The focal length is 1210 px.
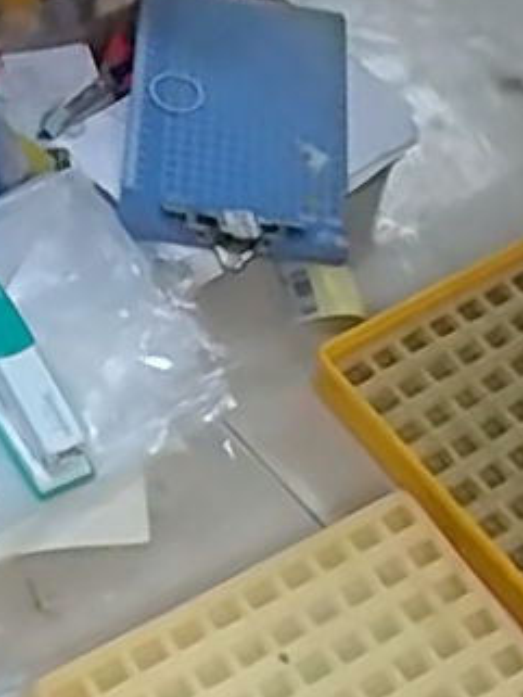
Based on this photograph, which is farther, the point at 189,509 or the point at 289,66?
the point at 289,66

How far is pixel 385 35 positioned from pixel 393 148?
186 millimetres

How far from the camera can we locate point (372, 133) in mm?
848

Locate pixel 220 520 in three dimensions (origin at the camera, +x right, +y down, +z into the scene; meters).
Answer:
(-0.025, 0.103, 0.721)

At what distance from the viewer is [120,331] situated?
672 mm

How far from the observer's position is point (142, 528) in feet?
2.26

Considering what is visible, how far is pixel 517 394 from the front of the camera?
79.5 centimetres

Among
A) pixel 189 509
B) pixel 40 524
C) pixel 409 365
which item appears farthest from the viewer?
pixel 409 365

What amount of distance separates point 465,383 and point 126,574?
10.03 inches

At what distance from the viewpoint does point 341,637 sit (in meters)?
0.67

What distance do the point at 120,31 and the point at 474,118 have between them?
0.28 meters

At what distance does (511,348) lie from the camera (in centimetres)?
81.5

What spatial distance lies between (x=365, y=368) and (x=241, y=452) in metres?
0.10

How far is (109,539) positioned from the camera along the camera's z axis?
680mm

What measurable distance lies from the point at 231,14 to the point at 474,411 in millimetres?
331

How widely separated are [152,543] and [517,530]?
0.22 metres

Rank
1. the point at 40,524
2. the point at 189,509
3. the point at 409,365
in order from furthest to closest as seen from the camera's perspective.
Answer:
1. the point at 409,365
2. the point at 189,509
3. the point at 40,524

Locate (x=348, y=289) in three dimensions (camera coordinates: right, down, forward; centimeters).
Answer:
(5.9, -3.9, 86.0)

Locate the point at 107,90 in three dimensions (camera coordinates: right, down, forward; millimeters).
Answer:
(-109, -180, 863)

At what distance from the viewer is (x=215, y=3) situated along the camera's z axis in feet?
2.90

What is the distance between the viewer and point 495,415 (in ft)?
2.56

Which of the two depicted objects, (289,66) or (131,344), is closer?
(131,344)
